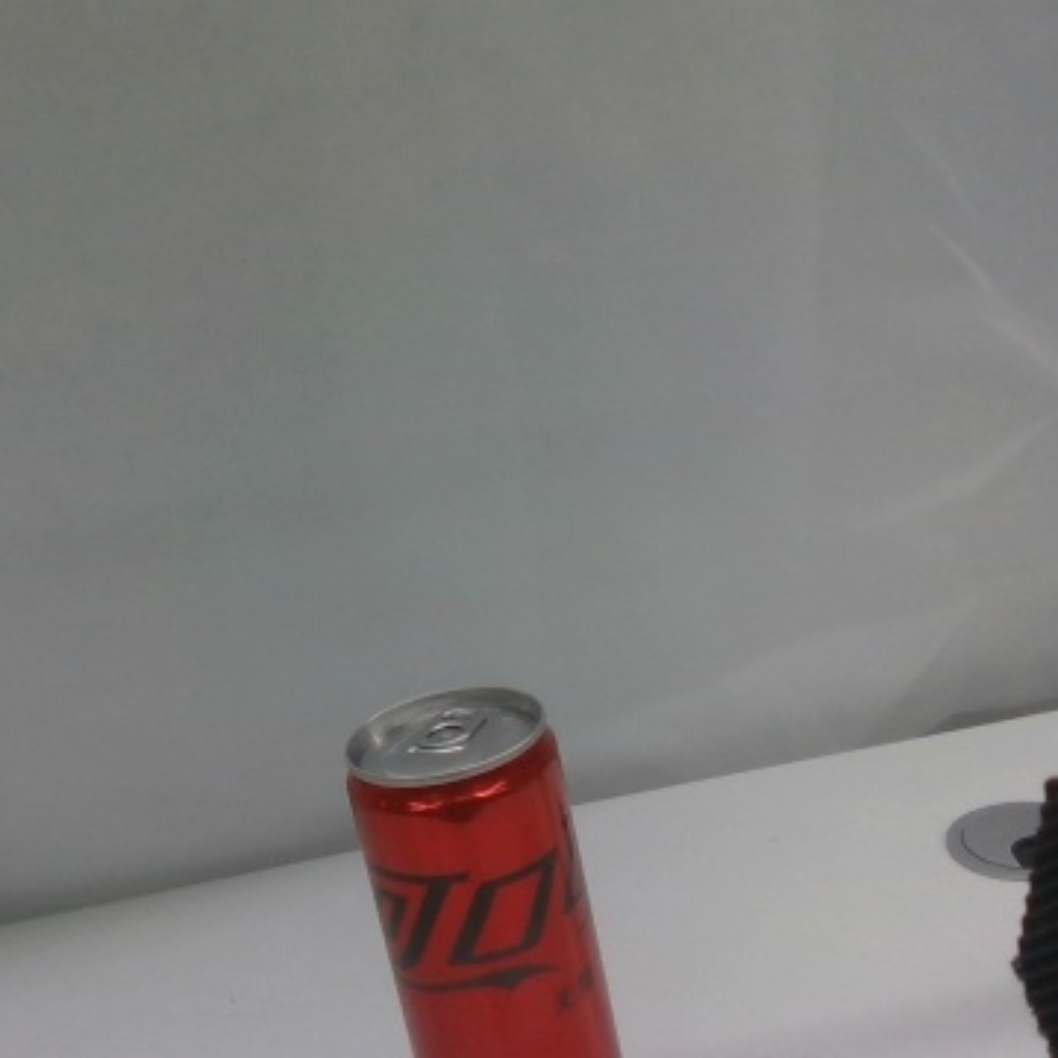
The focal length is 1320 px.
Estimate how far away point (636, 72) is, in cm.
54.0
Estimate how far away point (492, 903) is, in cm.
30.9
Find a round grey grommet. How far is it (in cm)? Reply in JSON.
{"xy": [994, 836], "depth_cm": 50.3}
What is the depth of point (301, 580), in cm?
58.7
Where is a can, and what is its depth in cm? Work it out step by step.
Position in the image: (456, 777)
Opposite edges: (377, 906), (576, 865)
Apparent span = √((576 − 377)² + (906 − 865)²) = 203 px
True span ≈ 4.9 cm
Depth = focal length × true span / apparent span = 1320 × 4.9 / 203 = 31.9 cm
